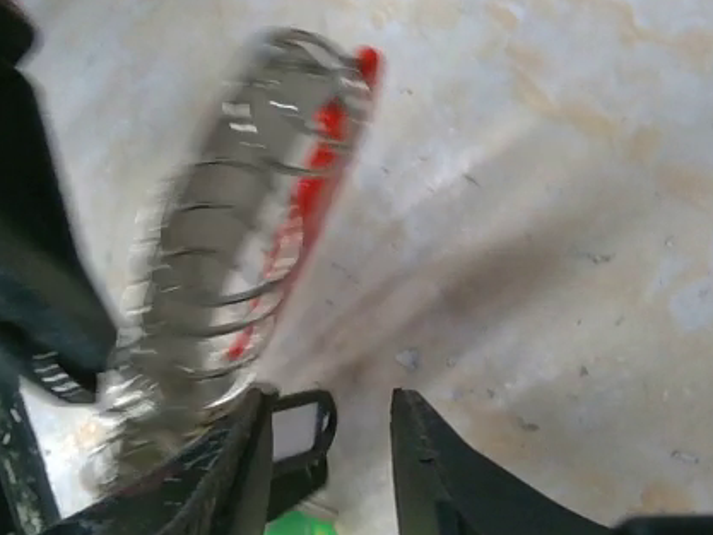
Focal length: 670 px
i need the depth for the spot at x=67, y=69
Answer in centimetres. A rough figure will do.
I'd estimate 31cm.

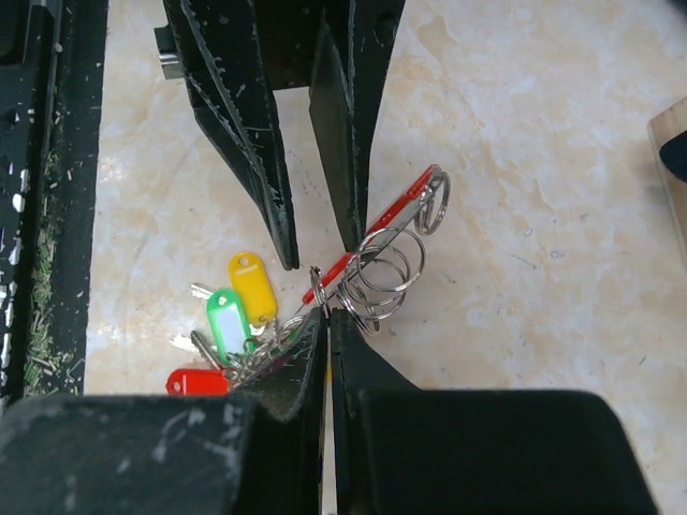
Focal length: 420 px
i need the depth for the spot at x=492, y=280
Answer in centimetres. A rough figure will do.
I'd estimate 28cm.

